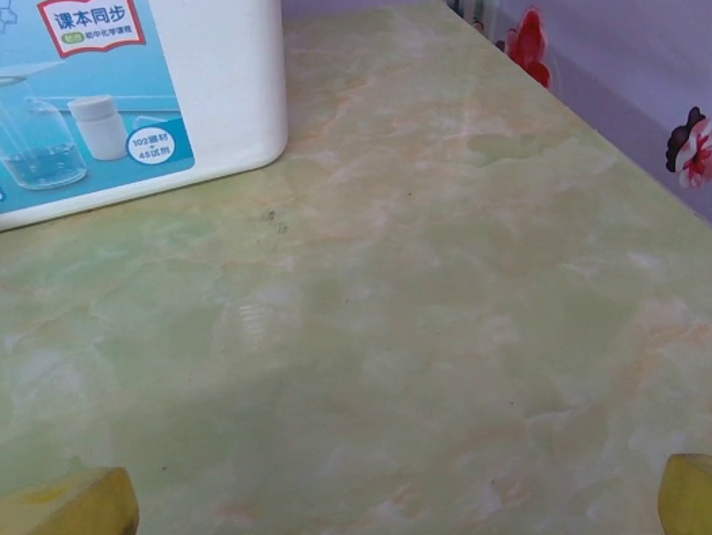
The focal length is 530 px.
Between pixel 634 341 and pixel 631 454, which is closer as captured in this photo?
pixel 631 454

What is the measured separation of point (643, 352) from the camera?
0.614ft

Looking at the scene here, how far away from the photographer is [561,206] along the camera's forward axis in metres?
0.246

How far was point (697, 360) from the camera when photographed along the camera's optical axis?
0.184m

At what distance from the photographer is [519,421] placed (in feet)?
0.558

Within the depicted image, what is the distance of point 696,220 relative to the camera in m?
0.237

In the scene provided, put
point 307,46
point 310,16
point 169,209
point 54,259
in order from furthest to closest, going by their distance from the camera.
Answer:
1. point 310,16
2. point 307,46
3. point 169,209
4. point 54,259

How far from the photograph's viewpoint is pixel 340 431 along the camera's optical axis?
17.1 cm

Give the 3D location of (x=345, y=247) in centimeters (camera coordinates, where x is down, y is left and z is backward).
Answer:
(-0.9, 0.4, -23.1)

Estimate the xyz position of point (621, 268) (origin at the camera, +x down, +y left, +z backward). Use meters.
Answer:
(0.001, -0.113, -0.216)

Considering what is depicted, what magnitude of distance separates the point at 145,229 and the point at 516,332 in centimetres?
16.7

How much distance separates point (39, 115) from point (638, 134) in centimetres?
34.0

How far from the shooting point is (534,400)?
17.6 cm

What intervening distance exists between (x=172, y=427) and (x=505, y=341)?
0.120 meters

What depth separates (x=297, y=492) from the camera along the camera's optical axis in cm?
15.7

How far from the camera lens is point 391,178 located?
0.264m

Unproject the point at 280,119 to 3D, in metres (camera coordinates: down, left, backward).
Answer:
(-0.070, 0.036, -0.256)

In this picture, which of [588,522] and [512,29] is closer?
[588,522]

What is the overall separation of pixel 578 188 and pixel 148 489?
0.223 meters

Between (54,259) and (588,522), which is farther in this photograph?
(54,259)

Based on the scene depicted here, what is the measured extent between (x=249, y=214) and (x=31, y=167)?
3.45 inches

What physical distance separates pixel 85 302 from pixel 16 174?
0.060 metres

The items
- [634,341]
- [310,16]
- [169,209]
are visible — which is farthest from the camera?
[310,16]
